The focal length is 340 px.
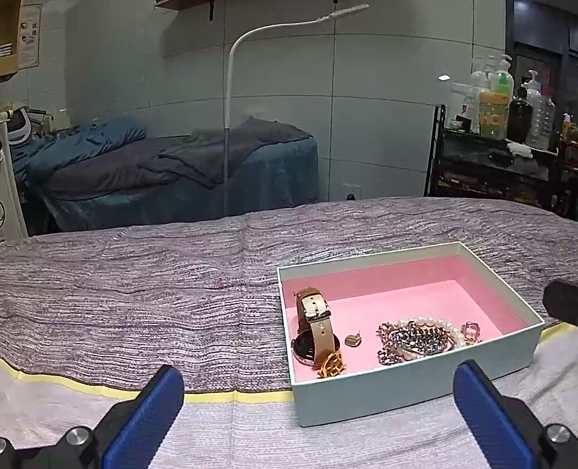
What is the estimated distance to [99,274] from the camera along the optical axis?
1.432 ft

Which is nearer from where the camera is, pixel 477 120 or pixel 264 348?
pixel 264 348

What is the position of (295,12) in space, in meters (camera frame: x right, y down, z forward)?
(0.005, -1.059, 1.353)

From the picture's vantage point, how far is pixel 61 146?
4.774 ft

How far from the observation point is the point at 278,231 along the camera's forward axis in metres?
0.516

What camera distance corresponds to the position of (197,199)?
1.029 metres

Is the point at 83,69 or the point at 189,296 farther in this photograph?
the point at 83,69

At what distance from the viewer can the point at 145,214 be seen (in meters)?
1.118

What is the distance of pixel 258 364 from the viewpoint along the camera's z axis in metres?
0.279

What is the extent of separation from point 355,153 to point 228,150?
700mm

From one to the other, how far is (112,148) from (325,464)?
185.7cm

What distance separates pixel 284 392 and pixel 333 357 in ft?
0.160

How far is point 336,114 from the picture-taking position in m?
1.465

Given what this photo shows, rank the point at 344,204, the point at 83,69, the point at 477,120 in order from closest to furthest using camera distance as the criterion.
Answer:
1. the point at 344,204
2. the point at 477,120
3. the point at 83,69

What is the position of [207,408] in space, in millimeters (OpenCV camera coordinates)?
(-67, 134, 234)

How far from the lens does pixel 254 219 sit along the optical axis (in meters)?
0.583

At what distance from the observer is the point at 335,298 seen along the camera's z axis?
13.60 inches

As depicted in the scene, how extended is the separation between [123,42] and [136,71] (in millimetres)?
286

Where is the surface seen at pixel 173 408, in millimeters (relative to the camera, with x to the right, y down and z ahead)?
(-41, 57, 99)

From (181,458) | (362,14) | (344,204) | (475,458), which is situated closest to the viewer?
(475,458)

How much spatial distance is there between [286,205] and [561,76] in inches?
165.50

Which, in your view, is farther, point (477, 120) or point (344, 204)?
point (477, 120)

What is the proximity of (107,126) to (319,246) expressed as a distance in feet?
6.321
